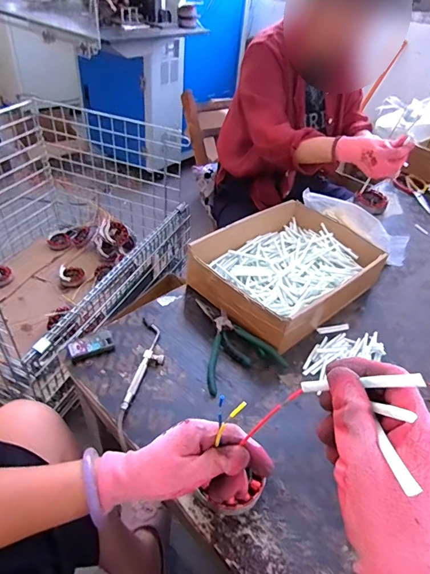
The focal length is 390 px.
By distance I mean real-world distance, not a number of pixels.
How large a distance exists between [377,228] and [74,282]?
3.328 feet

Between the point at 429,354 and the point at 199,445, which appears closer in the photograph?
the point at 199,445

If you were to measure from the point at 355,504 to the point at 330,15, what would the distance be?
3.654 feet

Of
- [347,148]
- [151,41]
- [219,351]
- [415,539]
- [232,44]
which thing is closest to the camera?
[415,539]

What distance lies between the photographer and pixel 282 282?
736mm

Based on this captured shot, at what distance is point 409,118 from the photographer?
1473 millimetres

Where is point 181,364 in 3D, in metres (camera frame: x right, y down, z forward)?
(-0.053, 0.122, 0.613)

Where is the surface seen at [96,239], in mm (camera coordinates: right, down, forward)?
(-450, -179, 1480)

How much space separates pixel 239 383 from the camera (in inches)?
23.46

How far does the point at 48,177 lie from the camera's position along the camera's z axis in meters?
1.502

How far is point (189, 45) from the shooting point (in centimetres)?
184.2

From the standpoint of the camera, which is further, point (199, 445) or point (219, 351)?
point (219, 351)

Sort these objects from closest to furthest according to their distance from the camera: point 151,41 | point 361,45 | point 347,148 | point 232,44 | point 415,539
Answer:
point 415,539 < point 347,148 < point 361,45 < point 151,41 < point 232,44

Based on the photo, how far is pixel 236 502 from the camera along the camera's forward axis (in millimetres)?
440

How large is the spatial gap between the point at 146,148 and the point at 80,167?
0.319 metres

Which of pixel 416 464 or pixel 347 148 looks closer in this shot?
pixel 416 464

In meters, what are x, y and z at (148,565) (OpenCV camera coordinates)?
(-0.118, 0.496, 0.693)

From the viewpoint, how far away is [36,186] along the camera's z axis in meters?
1.493

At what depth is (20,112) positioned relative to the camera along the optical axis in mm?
1311

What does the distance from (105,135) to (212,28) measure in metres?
0.985

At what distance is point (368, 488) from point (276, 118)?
3.069 ft

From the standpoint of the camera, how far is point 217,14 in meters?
1.866

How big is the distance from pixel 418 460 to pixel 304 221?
26.65 inches
